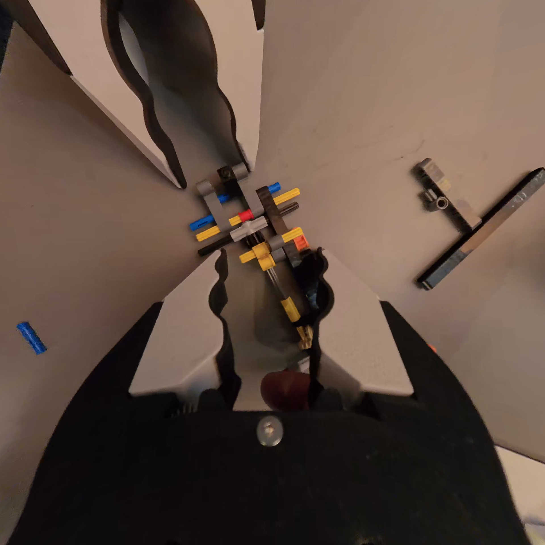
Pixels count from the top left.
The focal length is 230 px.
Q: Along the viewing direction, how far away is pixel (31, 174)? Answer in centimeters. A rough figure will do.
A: approximately 15 cm
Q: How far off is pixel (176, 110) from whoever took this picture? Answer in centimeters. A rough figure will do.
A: approximately 15 cm
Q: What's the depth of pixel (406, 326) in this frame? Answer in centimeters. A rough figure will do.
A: approximately 8 cm
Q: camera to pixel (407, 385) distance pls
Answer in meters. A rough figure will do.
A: approximately 0.06 m
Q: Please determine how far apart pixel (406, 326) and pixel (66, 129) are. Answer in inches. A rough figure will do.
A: approximately 9 in
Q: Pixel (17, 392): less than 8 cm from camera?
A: no
